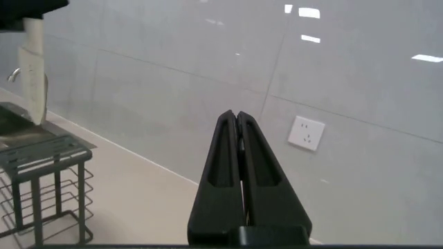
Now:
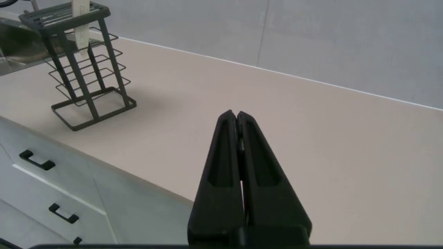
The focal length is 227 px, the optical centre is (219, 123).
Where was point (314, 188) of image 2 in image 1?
out of view
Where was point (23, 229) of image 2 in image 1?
out of view
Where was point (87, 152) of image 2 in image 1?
out of view
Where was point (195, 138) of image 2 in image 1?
out of view
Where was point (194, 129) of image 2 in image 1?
out of view
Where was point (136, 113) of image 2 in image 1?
out of view
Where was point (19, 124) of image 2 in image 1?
out of view
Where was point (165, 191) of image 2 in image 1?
out of view
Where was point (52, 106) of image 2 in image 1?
out of view
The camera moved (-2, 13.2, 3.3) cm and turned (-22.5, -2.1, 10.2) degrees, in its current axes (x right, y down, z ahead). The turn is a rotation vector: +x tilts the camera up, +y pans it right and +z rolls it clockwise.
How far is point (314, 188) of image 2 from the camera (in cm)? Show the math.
In image 1: out of view, so can't triangulate
Depth ≈ 36.0 cm
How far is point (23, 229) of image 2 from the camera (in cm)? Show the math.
In image 1: out of view, so can't triangulate
Depth ≈ 99.3 cm
